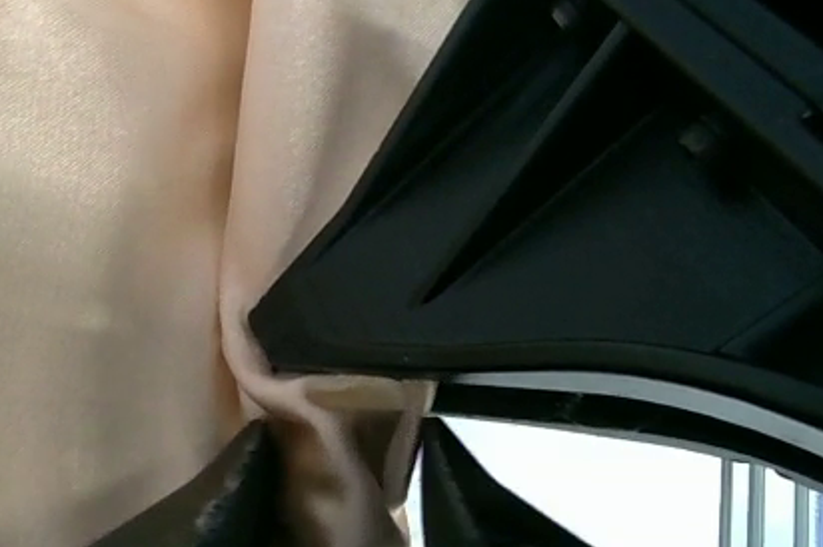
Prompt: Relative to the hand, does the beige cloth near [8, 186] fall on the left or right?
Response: The lateral correction needed for the beige cloth near [8, 186] is to the left.

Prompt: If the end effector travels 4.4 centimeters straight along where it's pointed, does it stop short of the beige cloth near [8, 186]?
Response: No.

